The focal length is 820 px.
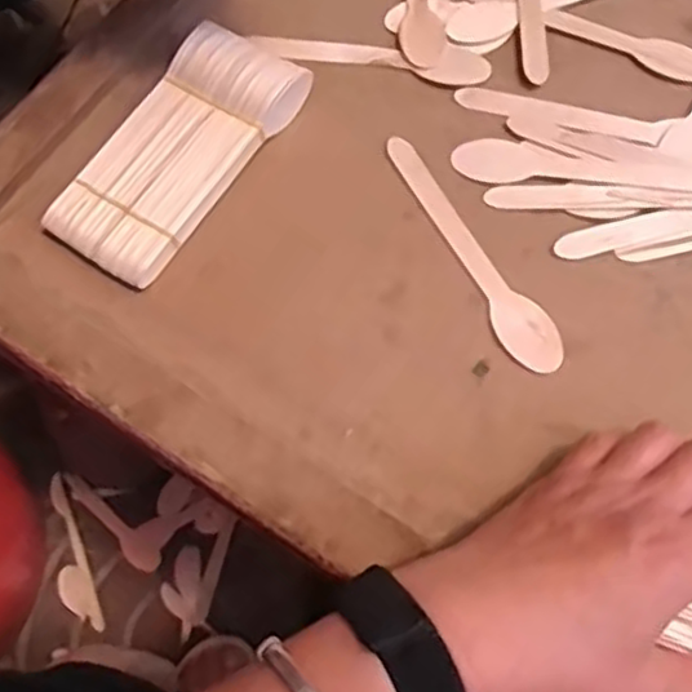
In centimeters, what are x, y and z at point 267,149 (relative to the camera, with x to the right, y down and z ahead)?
(-4.5, -11.5, 46.4)

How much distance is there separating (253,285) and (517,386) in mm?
143

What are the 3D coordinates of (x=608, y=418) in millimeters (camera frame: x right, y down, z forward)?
(126, 33, 404)

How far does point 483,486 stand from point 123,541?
0.558m

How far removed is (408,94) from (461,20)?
0.214 feet

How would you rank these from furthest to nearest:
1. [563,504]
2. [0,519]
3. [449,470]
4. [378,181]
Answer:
[0,519] > [378,181] > [449,470] > [563,504]

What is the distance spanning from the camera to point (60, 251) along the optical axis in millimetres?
443

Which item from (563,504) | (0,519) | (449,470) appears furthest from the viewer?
(0,519)

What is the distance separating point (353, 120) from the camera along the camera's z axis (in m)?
0.472

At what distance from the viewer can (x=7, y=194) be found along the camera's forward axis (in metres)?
0.457

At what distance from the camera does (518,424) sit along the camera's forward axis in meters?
0.404

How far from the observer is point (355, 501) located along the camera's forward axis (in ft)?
1.239

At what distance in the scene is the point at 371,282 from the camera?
0.433 meters

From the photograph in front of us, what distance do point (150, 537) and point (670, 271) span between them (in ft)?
1.977

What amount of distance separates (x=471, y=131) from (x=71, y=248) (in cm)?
23.5

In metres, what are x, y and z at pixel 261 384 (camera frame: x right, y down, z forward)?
(-0.042, 0.017, 0.406)

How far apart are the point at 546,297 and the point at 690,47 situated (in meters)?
0.195

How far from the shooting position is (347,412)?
40.6 cm

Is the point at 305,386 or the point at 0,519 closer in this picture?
the point at 305,386

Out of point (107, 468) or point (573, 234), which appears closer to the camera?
point (573, 234)

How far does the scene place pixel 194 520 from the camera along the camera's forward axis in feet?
2.776

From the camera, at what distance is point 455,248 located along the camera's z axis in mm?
436

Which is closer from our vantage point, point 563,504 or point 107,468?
point 563,504
